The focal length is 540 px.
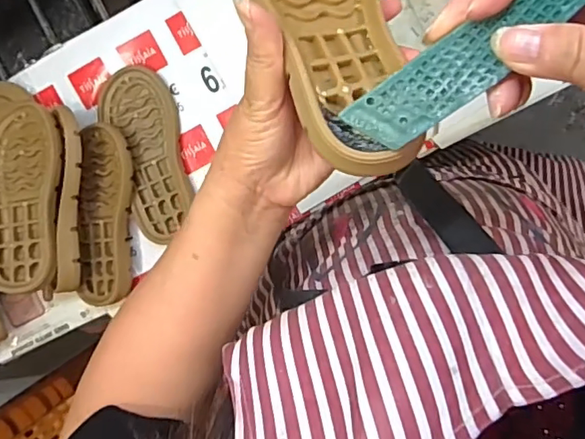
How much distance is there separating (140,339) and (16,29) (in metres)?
0.562

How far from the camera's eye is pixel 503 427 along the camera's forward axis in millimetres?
219

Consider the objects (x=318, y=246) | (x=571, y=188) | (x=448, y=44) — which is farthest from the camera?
(x=571, y=188)

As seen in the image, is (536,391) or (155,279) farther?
(155,279)

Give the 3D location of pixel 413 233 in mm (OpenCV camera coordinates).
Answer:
(80, 9, 348)

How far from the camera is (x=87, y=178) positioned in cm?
54.9

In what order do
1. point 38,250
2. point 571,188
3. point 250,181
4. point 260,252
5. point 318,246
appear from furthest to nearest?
point 571,188, point 38,250, point 318,246, point 260,252, point 250,181

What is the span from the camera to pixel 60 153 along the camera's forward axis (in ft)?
1.694

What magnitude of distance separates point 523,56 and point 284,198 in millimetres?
156

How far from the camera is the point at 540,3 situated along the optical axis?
190 mm

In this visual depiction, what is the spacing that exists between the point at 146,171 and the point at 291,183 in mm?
282

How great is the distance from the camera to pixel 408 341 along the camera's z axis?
24.3cm

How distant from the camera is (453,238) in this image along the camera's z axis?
0.318 m

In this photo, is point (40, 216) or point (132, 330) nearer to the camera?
point (132, 330)

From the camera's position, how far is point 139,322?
343 mm

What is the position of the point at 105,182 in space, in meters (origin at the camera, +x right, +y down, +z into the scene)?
(-0.182, -0.037, 0.545)

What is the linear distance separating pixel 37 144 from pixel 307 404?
1.346ft

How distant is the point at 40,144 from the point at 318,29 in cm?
36.1

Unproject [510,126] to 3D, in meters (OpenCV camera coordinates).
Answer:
(0.498, -0.213, 1.178)

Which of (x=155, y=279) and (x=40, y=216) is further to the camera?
(x=40, y=216)

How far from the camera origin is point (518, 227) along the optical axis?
0.362 m

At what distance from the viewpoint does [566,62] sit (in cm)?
18.2

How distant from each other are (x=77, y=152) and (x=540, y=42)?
42.9 centimetres
